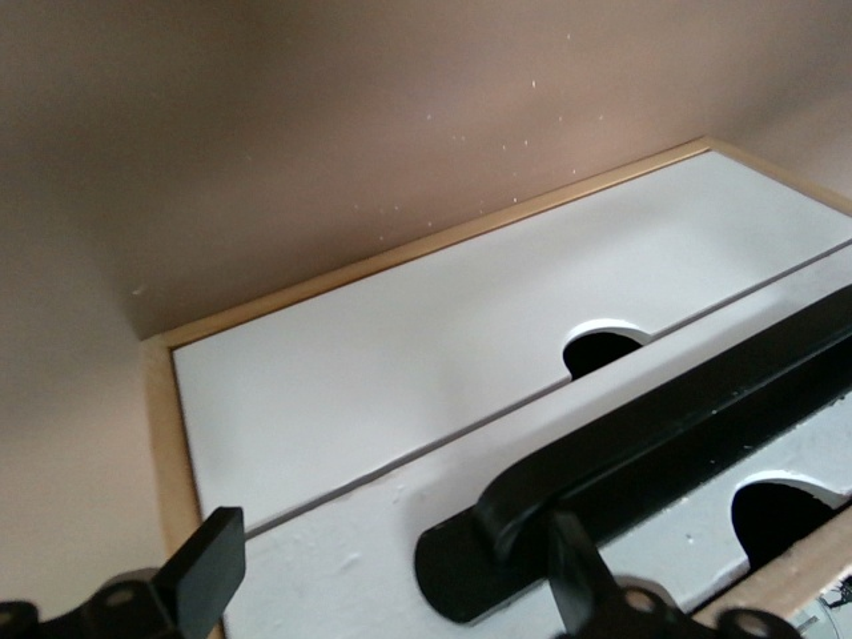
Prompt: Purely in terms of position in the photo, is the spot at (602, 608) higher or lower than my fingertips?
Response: Lower

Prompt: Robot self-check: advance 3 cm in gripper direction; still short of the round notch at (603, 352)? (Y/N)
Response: Y

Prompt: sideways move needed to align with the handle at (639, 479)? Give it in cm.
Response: Right: 7.6 cm

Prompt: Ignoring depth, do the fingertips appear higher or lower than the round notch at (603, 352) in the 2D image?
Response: Lower

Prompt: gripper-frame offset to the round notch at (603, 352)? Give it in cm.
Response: Right: 8.6 cm, up: 4.5 cm and forward: 6.6 cm

